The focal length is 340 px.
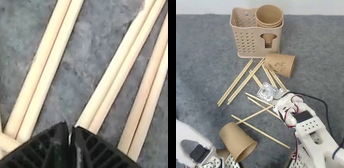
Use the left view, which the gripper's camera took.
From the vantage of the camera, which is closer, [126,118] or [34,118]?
[34,118]

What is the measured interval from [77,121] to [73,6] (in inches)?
2.16

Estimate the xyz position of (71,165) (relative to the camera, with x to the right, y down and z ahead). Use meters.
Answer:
(-0.004, 0.029, 0.124)

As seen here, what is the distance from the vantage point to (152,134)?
7.05 inches

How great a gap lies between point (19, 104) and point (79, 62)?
36 millimetres

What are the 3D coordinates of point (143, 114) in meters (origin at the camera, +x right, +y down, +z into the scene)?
(0.030, 0.015, 0.173)

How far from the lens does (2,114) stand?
0.494 ft

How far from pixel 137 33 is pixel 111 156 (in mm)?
82

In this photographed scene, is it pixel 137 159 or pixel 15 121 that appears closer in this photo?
pixel 15 121

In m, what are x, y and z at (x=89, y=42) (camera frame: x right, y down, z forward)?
(0.003, -0.020, 0.169)

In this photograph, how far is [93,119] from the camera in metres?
0.163

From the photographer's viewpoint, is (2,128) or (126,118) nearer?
(2,128)

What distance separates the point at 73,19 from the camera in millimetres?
165

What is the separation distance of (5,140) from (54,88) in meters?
0.033

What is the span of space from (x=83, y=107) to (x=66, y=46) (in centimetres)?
3.0

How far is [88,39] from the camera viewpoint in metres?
0.169

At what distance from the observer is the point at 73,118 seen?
0.533 ft

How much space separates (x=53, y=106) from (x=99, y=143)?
0.046 metres

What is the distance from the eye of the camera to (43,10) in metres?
0.162

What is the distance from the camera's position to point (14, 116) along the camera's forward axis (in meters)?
0.150

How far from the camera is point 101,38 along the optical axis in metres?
0.172
